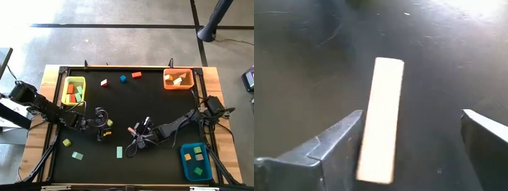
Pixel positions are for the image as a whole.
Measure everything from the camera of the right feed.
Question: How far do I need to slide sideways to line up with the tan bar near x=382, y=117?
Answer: Left 1.7 cm

